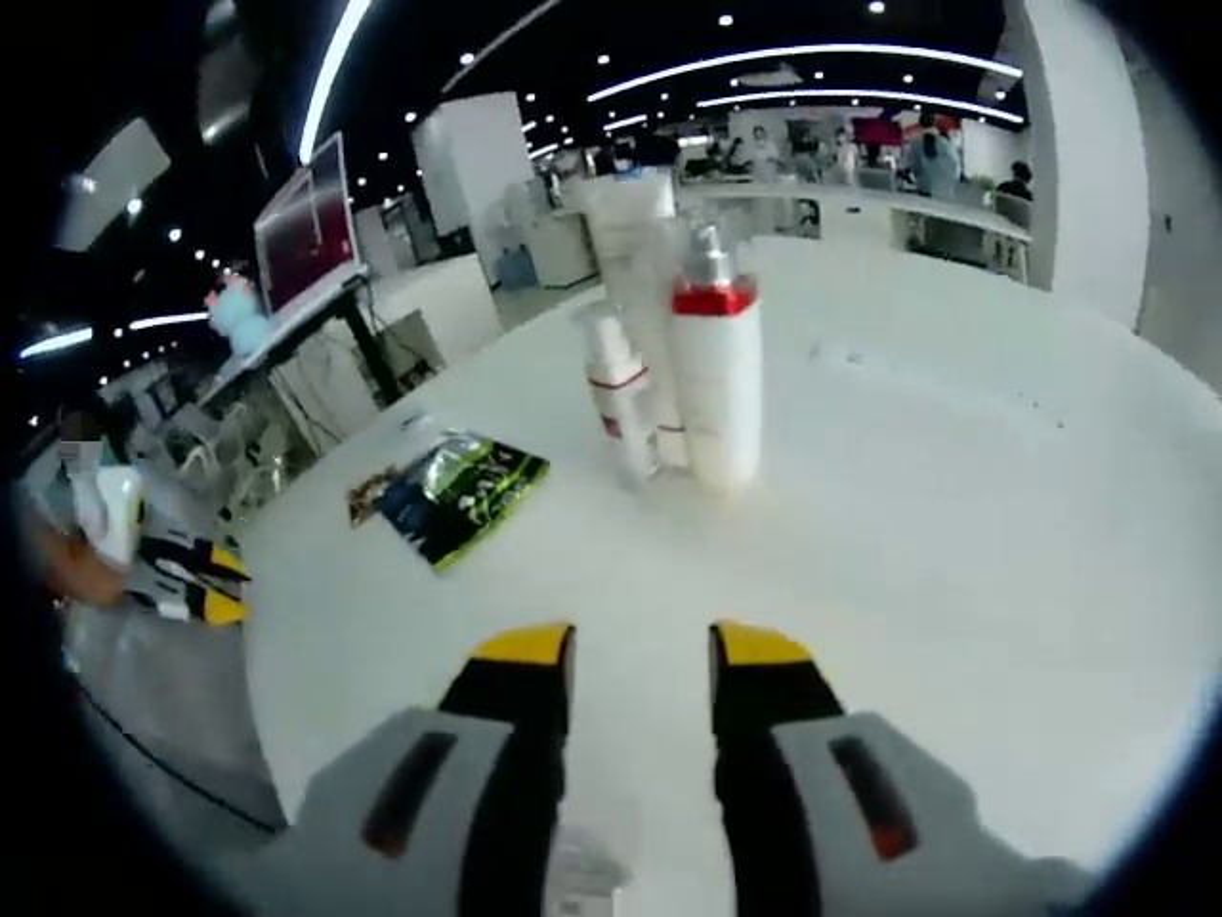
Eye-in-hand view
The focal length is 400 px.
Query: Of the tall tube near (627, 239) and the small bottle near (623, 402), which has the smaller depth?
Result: the tall tube
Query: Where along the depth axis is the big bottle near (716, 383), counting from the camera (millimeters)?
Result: 194 mm
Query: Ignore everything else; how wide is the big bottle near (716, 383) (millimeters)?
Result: 45 mm
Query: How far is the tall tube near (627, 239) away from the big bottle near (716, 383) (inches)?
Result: 3 in
